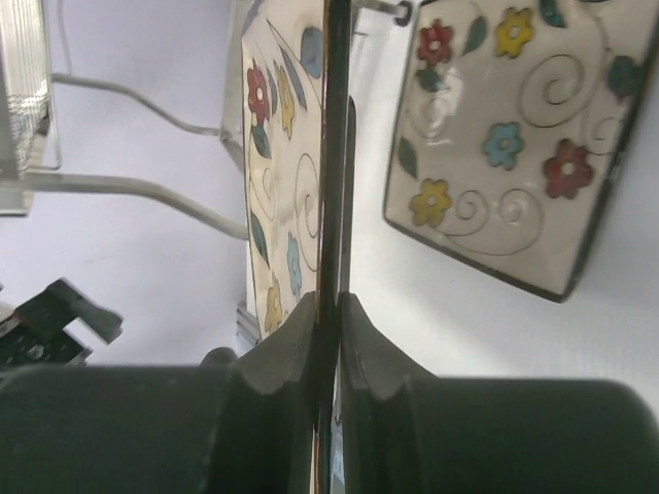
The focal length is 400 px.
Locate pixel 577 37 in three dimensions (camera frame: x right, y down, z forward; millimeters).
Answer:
(152, -132, 245)

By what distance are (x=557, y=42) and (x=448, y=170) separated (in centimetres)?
11.8

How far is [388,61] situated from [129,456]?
474 millimetres

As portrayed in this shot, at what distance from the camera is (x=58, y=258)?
778 millimetres

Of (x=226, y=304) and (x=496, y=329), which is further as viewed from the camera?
(x=226, y=304)

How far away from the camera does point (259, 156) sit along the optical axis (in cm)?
23.6

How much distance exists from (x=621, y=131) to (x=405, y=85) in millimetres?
203

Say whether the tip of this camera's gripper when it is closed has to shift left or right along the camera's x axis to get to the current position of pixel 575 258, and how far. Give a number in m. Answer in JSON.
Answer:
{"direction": "right", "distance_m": 0.151}

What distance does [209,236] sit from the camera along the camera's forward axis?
90.6 centimetres

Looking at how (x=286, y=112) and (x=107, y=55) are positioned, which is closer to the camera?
(x=286, y=112)

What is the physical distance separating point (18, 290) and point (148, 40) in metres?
0.549

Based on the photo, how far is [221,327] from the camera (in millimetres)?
956

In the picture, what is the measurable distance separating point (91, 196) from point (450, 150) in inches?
28.63

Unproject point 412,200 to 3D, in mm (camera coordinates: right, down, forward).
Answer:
(77, -49, 379)

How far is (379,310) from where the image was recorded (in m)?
0.478

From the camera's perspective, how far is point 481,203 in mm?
313

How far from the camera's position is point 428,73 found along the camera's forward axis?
13.98 inches

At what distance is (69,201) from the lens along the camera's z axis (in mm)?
771

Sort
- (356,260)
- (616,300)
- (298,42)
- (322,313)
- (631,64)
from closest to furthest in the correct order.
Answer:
(322,313) → (298,42) → (631,64) → (616,300) → (356,260)

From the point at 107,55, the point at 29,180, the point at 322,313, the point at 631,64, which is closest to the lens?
the point at 322,313

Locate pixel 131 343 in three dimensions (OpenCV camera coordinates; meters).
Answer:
(-0.433, 0.197, 0.865)

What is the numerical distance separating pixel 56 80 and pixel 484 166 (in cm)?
79.3

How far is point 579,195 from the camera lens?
242 mm

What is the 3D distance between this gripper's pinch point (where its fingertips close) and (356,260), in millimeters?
370

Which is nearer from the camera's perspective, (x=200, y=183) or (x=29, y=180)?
(x=29, y=180)

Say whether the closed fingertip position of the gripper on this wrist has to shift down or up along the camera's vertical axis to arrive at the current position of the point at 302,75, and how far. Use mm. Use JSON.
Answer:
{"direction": "up", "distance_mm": 88}

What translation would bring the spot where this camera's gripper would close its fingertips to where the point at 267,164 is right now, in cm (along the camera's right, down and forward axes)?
(-3.4, -6.7, 7.4)
